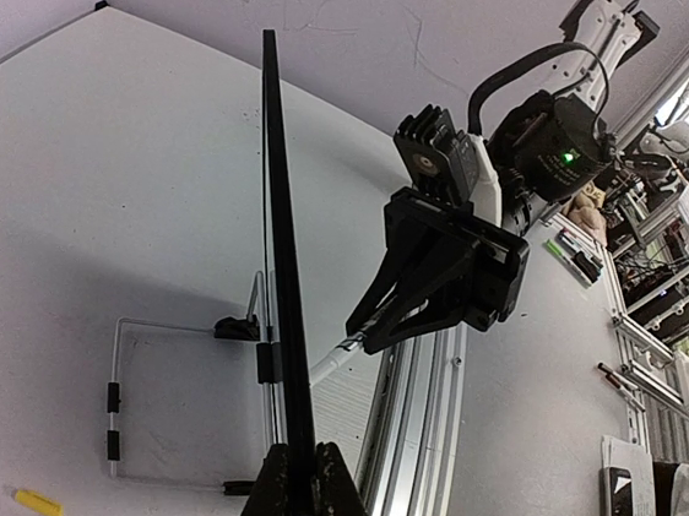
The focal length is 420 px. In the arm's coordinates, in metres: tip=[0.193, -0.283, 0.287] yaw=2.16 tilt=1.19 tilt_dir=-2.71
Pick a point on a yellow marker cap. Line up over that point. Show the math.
Yellow marker cap: at (28, 498)
Going straight down, the gripper lands at: (187, 510)
Error right in the picture ≈ -0.136 m
Error up in the picture ≈ -0.020 m, after correcting for the viewing angle (in raw pixels, the point is above the landing spot)
Picture right, in the arm's axes = (cos(yaw), sin(yaw)) = (cos(2.16), sin(2.16)) = (-0.556, 0.831)
Picture up, in the arm's axes = (-sin(yaw), cos(yaw)) = (-0.831, -0.556)
Move = error right · picture right + error up · picture up = -0.136 · (-0.556, 0.831) + (-0.020) · (-0.831, -0.556) = (0.092, -0.102) m
New position = tip + move = (0.193, -0.283) + (0.092, -0.102) = (0.285, -0.385) m
Distance to move = √(0.092² + (-0.102)²) = 0.137 m
Already lined up (within 0.02 m)? 0.137 ≥ 0.02, so no
